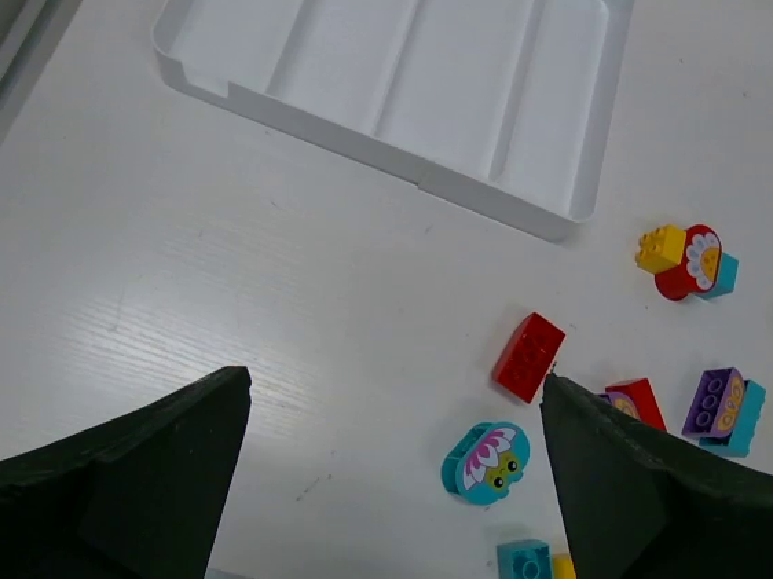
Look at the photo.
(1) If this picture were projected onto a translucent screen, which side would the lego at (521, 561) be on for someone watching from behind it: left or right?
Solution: left
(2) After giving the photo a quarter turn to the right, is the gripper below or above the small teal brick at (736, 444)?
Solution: above
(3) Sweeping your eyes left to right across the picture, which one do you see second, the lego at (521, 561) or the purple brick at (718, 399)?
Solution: the purple brick
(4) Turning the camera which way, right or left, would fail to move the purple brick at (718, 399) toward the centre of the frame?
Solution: left
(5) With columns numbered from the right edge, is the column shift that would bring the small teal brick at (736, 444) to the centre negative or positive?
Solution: positive
